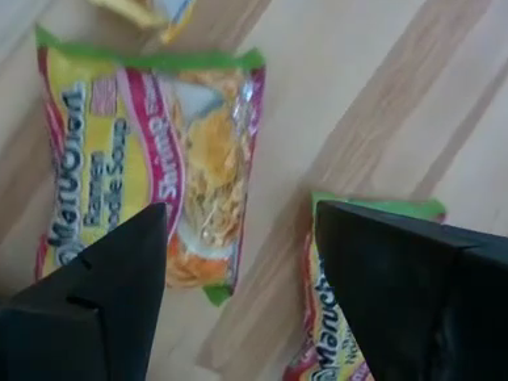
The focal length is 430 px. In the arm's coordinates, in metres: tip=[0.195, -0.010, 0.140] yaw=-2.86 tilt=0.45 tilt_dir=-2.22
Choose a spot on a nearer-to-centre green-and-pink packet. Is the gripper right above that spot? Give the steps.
Nearer-to-centre green-and-pink packet: pixel (152, 171)
Spot straight below the gripper: (152, 173)
Gap right in the image ≈ 0.000 m
Gap up in the image ≈ 0.001 m
Image right, in the arm's axes = (cos(yaw), sin(yaw)) = (cos(-2.86), sin(-2.86)) = (-0.961, -0.278)
Image up, in the arm's axes = (-sin(yaw), cos(yaw)) = (0.278, -0.961)
Move = gap right * image right + gap up * image up = 0.000 * (-0.961, -0.278) + 0.001 * (0.278, -0.961) = (0.000, -0.001) m
Goal = tip + move = (0.195, -0.010) + (0.000, -0.001) = (0.195, -0.011) m
Length of the move = sqrt(0.000^2 + (-0.001)^2) = 0.001 m
Lined up (within 0.02 m)? 0.001 < 0.02, so yes
